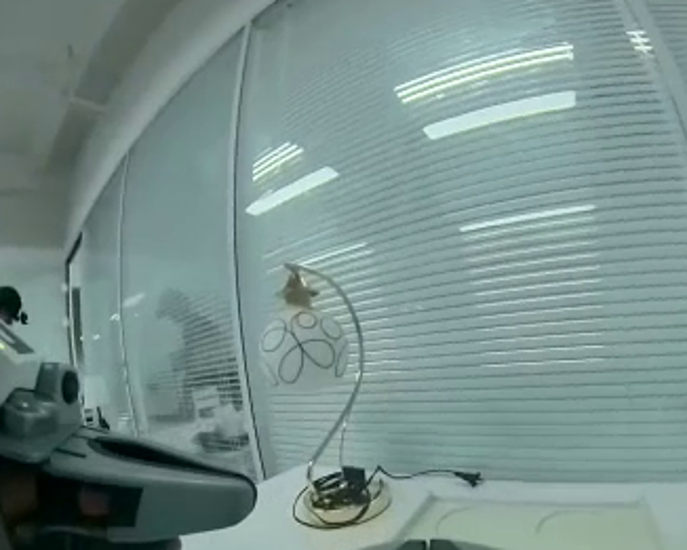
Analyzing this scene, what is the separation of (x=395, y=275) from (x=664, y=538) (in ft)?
2.053

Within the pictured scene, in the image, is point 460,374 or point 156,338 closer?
point 460,374

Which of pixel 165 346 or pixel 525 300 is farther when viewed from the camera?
pixel 165 346

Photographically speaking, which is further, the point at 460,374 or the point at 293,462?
the point at 293,462

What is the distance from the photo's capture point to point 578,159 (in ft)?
1.553

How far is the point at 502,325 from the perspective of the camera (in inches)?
19.81

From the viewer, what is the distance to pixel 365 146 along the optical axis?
0.749 metres

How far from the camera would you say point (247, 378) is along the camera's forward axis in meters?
0.889

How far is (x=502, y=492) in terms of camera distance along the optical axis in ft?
1.307

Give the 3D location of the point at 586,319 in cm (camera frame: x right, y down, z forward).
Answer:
(38.9, 4.9, 42.0)

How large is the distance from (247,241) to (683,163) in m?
1.007

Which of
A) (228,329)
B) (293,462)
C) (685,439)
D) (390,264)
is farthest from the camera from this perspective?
(228,329)

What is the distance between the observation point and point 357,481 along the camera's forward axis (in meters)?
0.456

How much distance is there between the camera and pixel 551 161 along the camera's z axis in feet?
1.647

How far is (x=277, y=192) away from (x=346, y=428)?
63.5 cm

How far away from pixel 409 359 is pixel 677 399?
49.3 centimetres

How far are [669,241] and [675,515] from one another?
16.72 inches

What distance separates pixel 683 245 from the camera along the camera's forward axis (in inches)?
13.54

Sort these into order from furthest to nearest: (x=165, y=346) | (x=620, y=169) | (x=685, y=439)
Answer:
1. (x=165, y=346)
2. (x=620, y=169)
3. (x=685, y=439)

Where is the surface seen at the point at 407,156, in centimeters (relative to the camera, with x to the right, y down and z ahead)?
(12.5, -25.1, 67.8)

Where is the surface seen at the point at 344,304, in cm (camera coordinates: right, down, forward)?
(0.1, 5.8, 64.8)

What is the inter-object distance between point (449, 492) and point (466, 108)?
74.6 centimetres

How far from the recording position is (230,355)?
3.078 ft
